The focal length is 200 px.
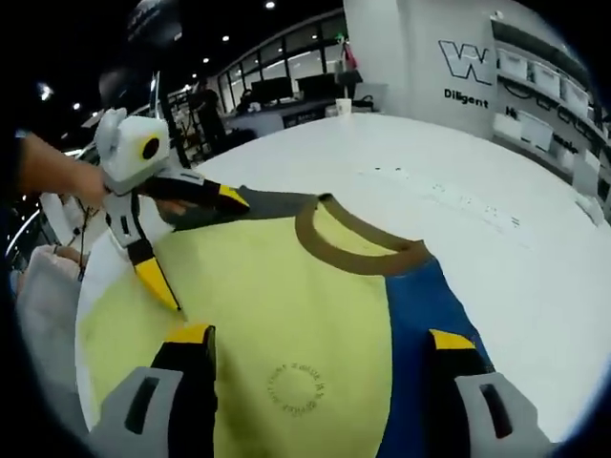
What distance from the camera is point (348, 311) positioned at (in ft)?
0.43

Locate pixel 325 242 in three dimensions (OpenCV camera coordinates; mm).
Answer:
(8, 4, 183)

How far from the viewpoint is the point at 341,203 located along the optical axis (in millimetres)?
236

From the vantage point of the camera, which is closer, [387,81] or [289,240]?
[289,240]

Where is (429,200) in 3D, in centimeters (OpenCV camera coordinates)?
(14.1, -4.7, 22.2)

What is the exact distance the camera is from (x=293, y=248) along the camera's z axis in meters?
0.18

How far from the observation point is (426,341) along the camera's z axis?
104 mm

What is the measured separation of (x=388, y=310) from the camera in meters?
0.13

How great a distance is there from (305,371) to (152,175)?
23.2 cm

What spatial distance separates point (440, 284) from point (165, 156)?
0.930 feet

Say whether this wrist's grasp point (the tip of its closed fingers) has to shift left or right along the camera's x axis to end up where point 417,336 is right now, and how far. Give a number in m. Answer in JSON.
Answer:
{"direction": "right", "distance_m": 0.054}

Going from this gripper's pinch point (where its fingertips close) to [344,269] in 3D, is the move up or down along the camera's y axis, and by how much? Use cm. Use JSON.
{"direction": "up", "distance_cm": 3.1}

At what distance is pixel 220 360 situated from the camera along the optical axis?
110mm

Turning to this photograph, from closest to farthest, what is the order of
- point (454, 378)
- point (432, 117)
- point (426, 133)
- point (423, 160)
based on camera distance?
point (454, 378) → point (423, 160) → point (426, 133) → point (432, 117)

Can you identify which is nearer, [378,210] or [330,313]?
[330,313]

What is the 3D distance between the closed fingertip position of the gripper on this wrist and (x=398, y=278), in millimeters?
59

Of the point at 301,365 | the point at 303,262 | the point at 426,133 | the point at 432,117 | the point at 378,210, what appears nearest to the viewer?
the point at 301,365

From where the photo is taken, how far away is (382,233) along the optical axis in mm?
185

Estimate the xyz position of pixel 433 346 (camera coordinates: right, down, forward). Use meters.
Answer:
(0.063, 0.058, 0.084)

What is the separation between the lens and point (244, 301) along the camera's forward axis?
146mm

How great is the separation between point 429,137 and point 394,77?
1923 millimetres

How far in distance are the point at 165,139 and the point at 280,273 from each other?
0.576 feet

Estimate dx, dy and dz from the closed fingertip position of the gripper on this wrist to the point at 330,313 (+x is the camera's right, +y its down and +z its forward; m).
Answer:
(-0.002, -0.004, 0.003)

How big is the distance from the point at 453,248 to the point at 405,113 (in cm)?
233.9

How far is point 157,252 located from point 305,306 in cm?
22.1

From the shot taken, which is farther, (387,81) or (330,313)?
(387,81)

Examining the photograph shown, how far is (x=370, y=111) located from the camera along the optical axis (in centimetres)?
160.5
